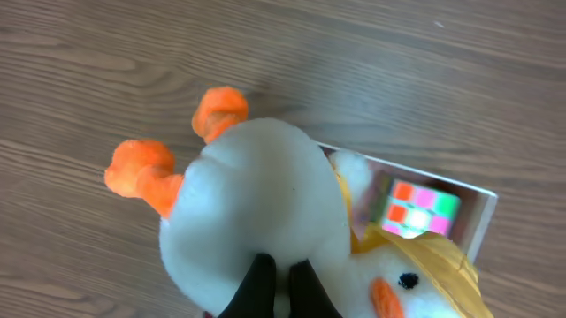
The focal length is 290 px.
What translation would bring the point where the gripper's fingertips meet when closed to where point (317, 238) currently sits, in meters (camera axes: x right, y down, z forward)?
(0.012, -0.007, 0.002)

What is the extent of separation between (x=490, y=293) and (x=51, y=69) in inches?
21.48

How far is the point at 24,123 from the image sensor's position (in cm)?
32.4

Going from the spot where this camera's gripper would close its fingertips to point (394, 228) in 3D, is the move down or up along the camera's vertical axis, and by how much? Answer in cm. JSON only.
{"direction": "down", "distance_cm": 2.7}

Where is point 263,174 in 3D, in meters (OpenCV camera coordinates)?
(-0.007, 0.005, 0.099)

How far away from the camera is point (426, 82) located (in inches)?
11.49

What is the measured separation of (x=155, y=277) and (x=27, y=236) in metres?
0.162

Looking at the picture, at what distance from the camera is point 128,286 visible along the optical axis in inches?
13.41

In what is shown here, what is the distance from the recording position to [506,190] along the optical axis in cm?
29.9

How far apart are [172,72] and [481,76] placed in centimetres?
32.1

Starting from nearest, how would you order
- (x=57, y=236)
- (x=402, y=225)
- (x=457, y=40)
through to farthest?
(x=402, y=225) → (x=457, y=40) → (x=57, y=236)

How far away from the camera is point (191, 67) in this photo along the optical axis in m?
0.305

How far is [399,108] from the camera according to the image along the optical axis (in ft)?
0.973

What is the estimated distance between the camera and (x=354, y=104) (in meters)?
0.299

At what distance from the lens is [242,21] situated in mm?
296

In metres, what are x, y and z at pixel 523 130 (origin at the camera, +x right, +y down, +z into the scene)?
(0.246, -0.031, 0.291)

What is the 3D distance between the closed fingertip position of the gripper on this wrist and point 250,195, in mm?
24

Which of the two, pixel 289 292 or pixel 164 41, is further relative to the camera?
pixel 164 41

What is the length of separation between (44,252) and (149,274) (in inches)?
5.20

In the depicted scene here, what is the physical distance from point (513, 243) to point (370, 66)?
0.802ft

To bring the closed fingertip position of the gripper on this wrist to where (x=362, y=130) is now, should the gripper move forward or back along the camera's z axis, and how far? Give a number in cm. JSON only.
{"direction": "forward", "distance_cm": 20.6}

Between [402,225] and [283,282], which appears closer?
[283,282]

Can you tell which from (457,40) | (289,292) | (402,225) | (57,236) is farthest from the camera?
(57,236)

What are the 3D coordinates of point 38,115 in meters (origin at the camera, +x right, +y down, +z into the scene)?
(-0.279, -0.051, 0.322)

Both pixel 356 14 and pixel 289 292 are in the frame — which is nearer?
pixel 289 292

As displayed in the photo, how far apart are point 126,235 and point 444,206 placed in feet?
1.107

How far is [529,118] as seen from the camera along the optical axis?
290 millimetres
